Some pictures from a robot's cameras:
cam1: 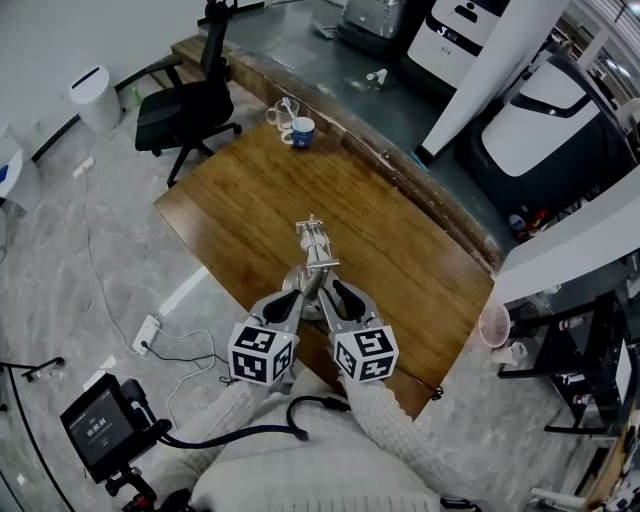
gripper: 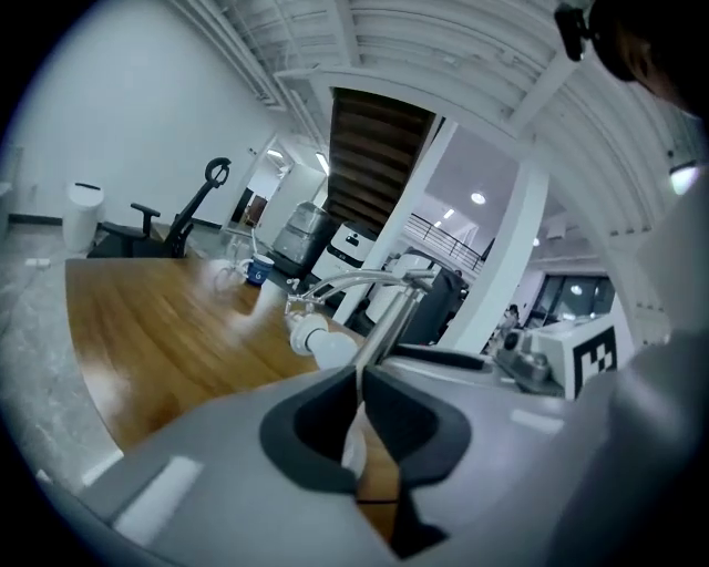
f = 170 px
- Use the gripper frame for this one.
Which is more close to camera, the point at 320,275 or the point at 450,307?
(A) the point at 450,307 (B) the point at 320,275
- A
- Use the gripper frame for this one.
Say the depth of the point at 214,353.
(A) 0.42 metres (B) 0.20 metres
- B
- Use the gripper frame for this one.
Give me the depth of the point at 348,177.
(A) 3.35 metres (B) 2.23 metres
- B
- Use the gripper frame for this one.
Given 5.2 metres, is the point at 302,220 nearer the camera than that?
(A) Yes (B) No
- A
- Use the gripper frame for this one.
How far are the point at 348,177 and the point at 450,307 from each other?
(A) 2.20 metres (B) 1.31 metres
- A
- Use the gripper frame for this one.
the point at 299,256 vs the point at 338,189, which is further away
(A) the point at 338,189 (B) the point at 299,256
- A
